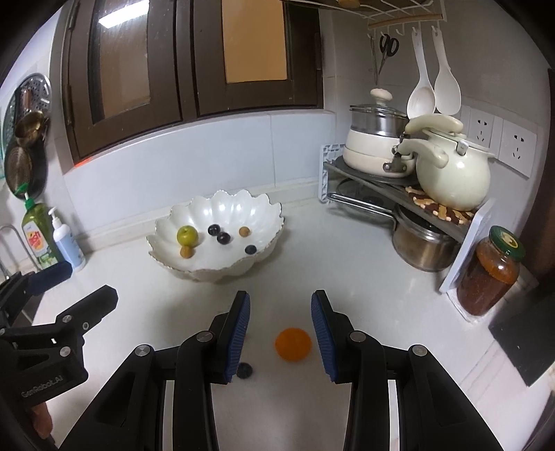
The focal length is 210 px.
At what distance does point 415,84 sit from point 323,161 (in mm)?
305

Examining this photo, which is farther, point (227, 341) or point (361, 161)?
point (361, 161)

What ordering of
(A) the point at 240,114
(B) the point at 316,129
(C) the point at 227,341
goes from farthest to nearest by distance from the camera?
(B) the point at 316,129 > (A) the point at 240,114 > (C) the point at 227,341

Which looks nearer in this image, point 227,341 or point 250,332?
point 227,341

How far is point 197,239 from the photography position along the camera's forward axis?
1.427 ft

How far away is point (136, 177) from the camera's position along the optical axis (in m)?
0.432

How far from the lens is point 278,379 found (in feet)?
0.748

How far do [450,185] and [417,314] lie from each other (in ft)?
0.718

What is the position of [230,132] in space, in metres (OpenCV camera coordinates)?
(-0.121, -0.253, 0.458)

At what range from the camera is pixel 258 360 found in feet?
0.823

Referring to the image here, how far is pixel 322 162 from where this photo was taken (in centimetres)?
50.4

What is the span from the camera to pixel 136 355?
0.060 m

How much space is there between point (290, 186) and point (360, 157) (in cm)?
23.2

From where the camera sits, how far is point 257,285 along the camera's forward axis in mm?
363

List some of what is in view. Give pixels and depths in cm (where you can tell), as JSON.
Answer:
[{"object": "blueberry", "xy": [245, 369], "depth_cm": 22.9}, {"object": "kettle", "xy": [451, 173], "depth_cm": 25.0}, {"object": "corner rack", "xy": [399, 187], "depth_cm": 36.7}, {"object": "white scalloped bowl", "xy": [222, 201], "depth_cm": 51.8}, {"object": "sauce jar", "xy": [489, 274]}]

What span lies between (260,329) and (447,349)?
297mm

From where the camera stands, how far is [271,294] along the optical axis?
34.6 centimetres

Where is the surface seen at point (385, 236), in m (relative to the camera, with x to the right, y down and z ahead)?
(0.244, -0.004, 0.460)
